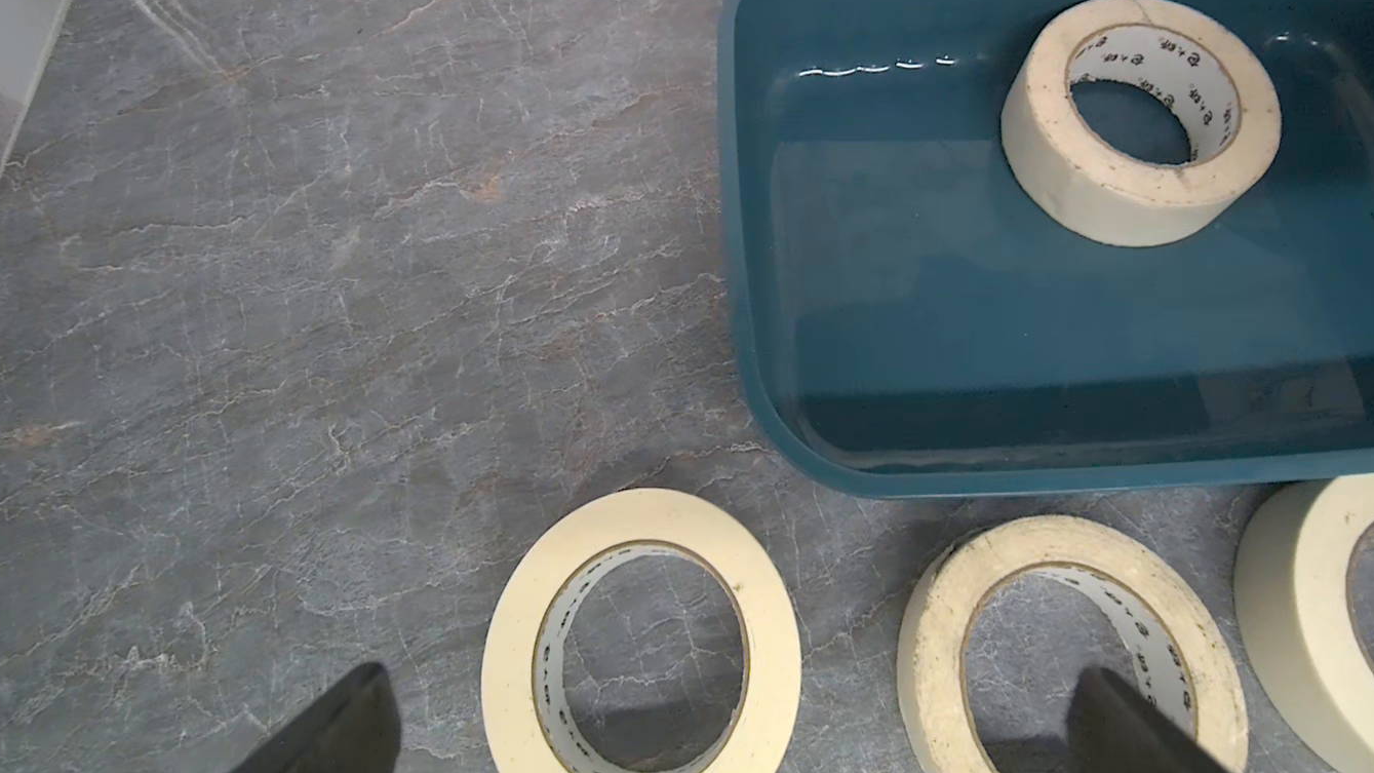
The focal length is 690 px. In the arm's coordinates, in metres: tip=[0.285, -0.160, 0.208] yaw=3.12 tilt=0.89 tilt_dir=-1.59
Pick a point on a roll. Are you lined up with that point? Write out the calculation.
Roll: at (1147, 42)
Where the gripper would land, going straight down: (727, 663)
Offset right in the image ~ 0.210 m
Offset up in the image ~ 0.264 m
Image right, in the arm's axes = (cos(yaw), sin(yaw)) = (cos(3.12), sin(3.12)) = (-1.000, 0.022)
Image up, in the arm's axes = (-sin(yaw), cos(yaw)) = (-0.022, -1.000)
Move = offset right * image right + offset up * image up = 0.210 * (-1.000, 0.022) + 0.264 * (-0.022, -1.000) = (-0.216, -0.259) m
Target = tip + move = (0.285, -0.160) + (-0.216, -0.259) = (0.069, -0.419) m
Distance to move = sqrt((-0.216)**2 + (-0.259)**2) = 0.337 m
Lined up (within 0.02 m)? 0.337 >= 0.02, so no
